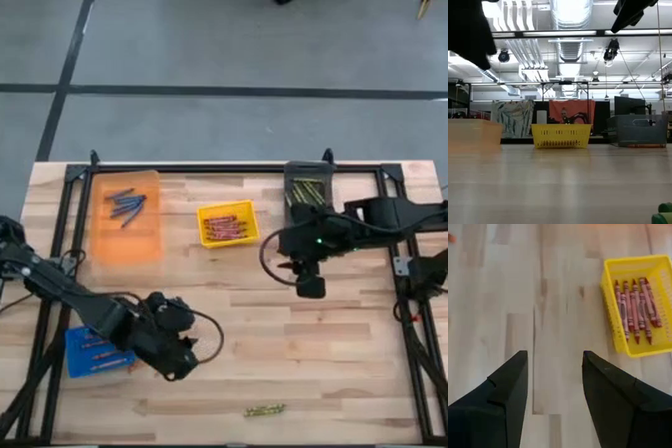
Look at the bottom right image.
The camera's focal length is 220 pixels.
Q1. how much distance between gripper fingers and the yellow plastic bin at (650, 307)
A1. Around 0.318 m.

